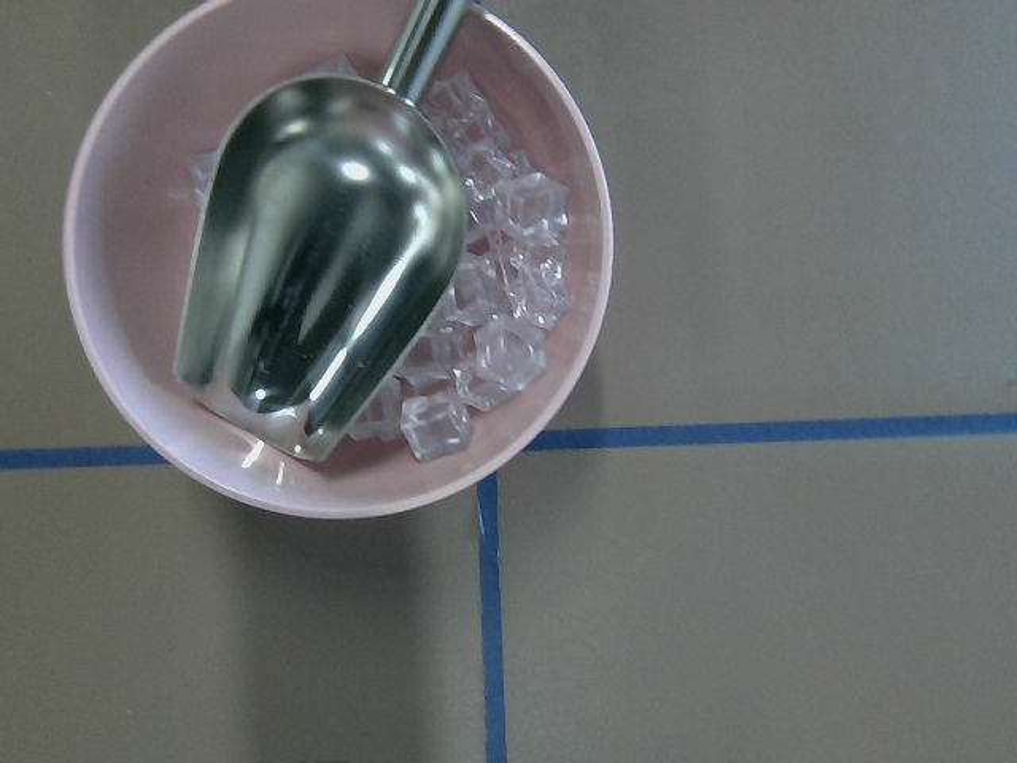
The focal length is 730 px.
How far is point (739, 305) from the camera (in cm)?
36.4
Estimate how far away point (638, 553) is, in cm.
36.1
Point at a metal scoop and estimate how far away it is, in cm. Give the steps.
Location: (329, 245)
Opposite edges: (213, 182), (462, 249)
Apparent span = √((462 − 213)² + (249 − 182)²) = 258 px
Physical span ≈ 9.6 cm
Distance = focal length × physical span / apparent span = 730 × 9.6 / 258 = 27.2 cm
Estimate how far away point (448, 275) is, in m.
0.28
